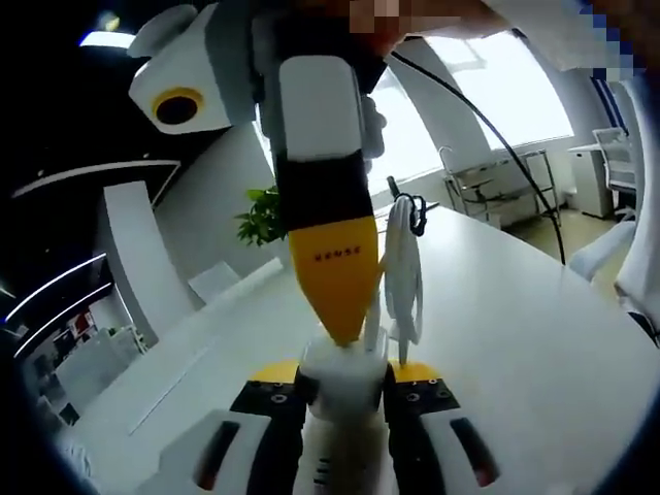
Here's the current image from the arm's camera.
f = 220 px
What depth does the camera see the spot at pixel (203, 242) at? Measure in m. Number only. 2.64
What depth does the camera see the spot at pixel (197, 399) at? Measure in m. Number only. 0.20
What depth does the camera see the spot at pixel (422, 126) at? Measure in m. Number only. 1.81
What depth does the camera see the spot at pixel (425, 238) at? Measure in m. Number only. 0.44
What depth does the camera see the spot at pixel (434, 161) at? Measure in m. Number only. 1.90
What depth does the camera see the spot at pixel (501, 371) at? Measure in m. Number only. 0.10
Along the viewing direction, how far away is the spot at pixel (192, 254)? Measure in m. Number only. 2.74
